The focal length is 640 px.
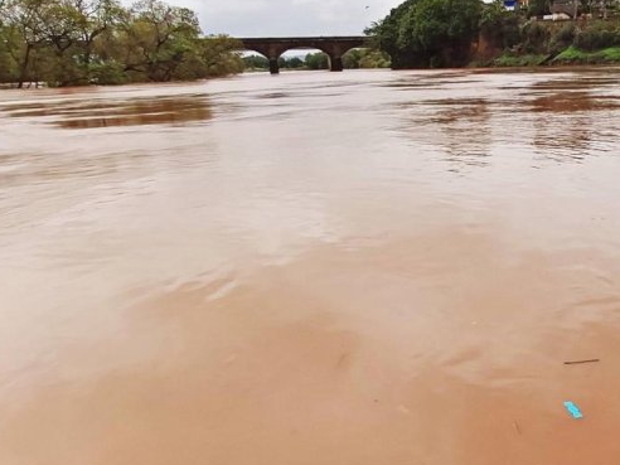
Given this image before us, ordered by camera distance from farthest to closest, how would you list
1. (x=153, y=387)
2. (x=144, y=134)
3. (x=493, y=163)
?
1. (x=144, y=134)
2. (x=493, y=163)
3. (x=153, y=387)

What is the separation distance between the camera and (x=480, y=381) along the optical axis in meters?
3.30

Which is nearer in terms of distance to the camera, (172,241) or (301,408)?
(301,408)

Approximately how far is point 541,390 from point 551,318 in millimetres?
913

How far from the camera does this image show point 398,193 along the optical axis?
7.91 meters

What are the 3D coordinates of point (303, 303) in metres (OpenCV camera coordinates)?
(-0.04, 0.50, 4.54)

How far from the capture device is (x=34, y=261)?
5.88m

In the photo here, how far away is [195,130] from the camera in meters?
17.4

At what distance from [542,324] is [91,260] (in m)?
3.88

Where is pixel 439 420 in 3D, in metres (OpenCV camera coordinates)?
(0.61, 0.89, 3.00)

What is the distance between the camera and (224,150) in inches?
509

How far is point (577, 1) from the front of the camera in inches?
3058

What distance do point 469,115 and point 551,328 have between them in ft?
50.4

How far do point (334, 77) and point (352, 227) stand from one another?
67.6 metres

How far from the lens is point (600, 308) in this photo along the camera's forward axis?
159 inches

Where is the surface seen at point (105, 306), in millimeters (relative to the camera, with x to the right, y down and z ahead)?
(-1444, 528, 4676)

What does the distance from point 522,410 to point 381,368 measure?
2.69ft

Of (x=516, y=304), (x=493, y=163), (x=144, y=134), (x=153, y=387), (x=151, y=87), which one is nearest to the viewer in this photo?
(x=153, y=387)

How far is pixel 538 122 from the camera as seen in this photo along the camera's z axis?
1552cm

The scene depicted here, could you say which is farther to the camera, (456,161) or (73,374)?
(456,161)

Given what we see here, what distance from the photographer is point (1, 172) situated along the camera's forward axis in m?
11.4

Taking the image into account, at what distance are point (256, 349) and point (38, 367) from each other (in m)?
1.25
